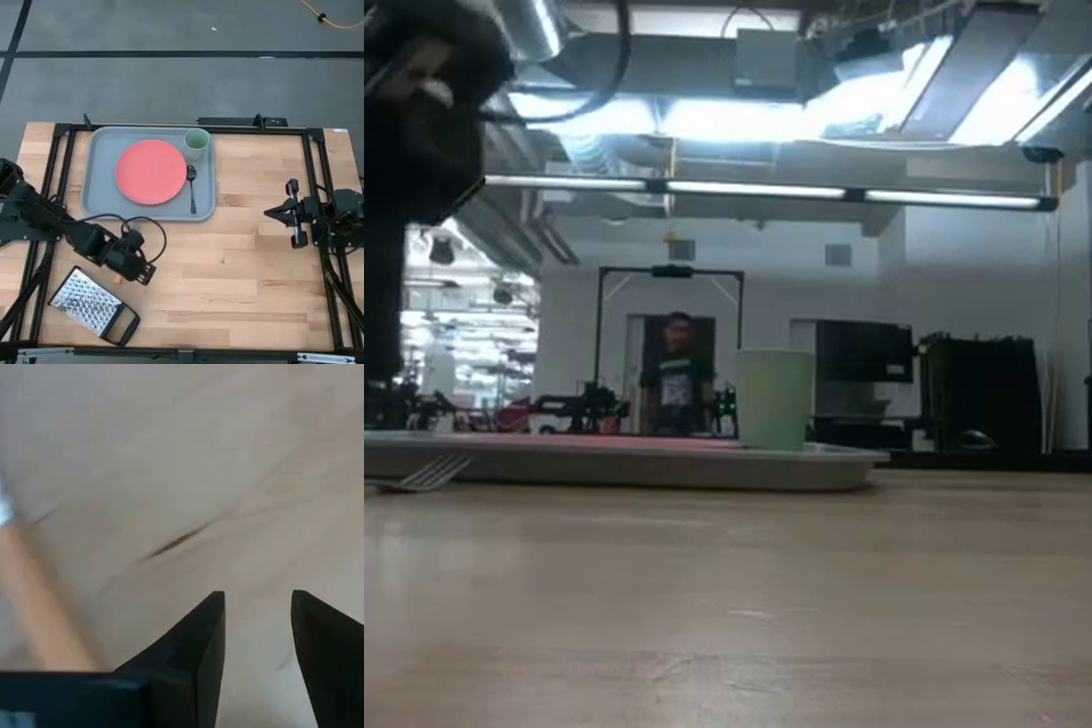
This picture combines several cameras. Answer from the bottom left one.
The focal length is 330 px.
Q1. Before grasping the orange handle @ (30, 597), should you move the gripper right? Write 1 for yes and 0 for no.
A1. 0

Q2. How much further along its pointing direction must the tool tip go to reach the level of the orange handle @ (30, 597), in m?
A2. ~0.023 meters

